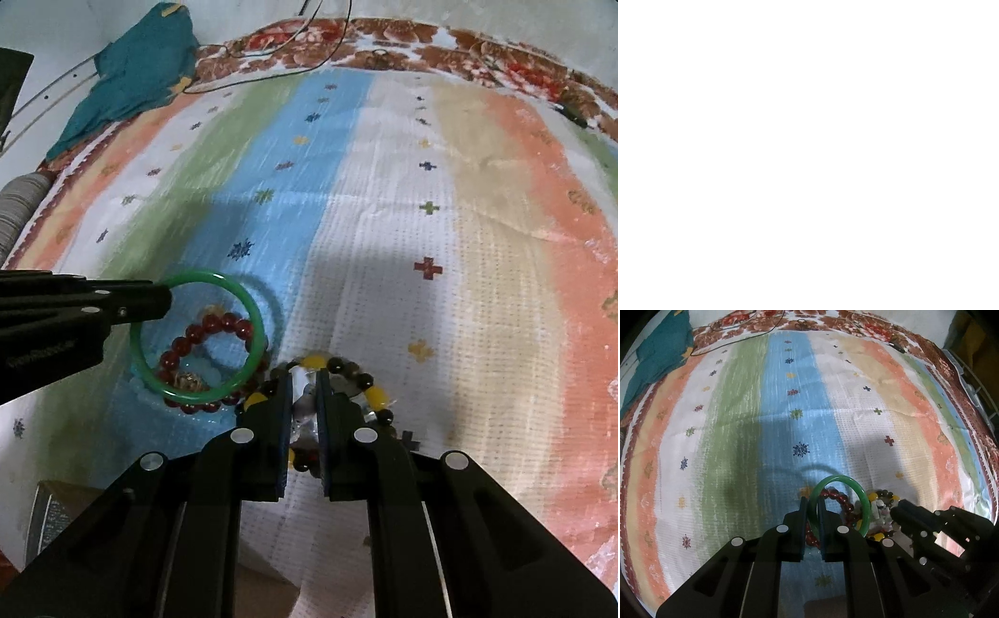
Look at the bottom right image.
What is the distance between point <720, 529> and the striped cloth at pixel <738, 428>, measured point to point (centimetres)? That's roughly 14.7 centimetres.
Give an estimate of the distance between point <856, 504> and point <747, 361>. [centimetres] 37.9 centimetres or so.
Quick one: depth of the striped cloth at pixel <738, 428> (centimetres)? 19.6 centimetres from the camera.
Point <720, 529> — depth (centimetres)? About 14.3 centimetres from the camera.
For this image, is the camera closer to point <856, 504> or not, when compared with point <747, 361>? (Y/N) Y
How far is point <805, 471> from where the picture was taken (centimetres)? Close to 18.8 centimetres.
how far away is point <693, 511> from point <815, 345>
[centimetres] Around 47.0 centimetres, point to point.
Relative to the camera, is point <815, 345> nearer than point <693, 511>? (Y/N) N
